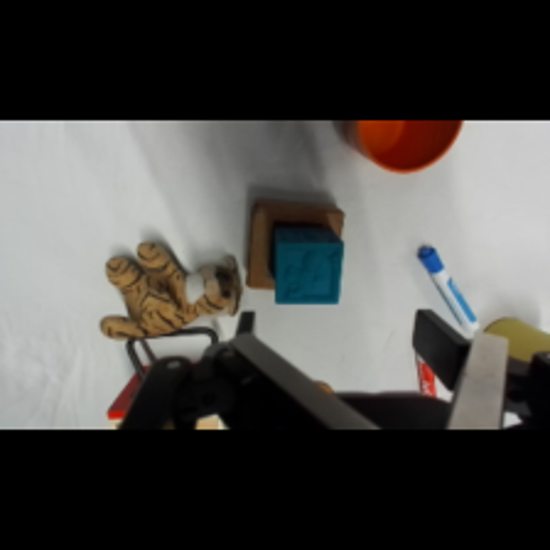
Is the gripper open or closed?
The gripper is open.
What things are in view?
In view are a tiger plush toy, a teal block on a brown square object, an orange container, a blue and white marker, a yellowish object, some red items, and the gripper on a white surface.
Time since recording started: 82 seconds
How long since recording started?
82 seconds
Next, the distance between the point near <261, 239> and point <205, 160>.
3.9in
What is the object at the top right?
It is an orange round container, like a bowl or cup.
